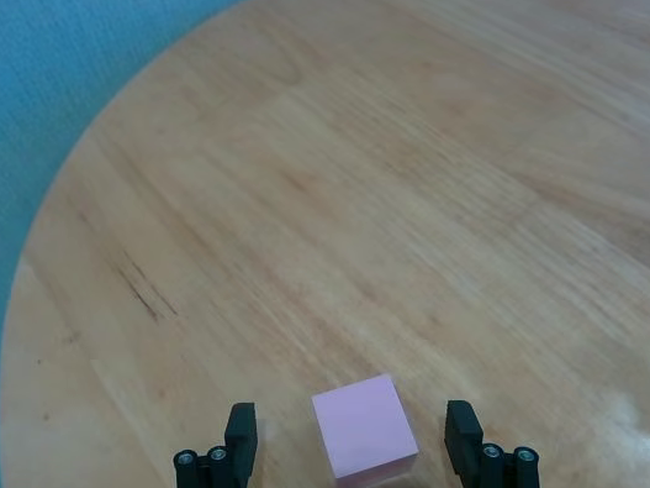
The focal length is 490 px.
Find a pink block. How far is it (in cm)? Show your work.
Pixel: (366, 434)
Endpoints: (326, 446), (406, 419)
Apparent size = √((406 - 326)² + (446 - 419)²) = 84 px
Actual size ≈ 2.9 cm
Depth = focal length · actual size / apparent size = 490 · 2.9 / 84 = 16.9 cm
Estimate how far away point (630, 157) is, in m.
0.26
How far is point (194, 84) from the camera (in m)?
0.32
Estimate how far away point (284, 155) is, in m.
0.28
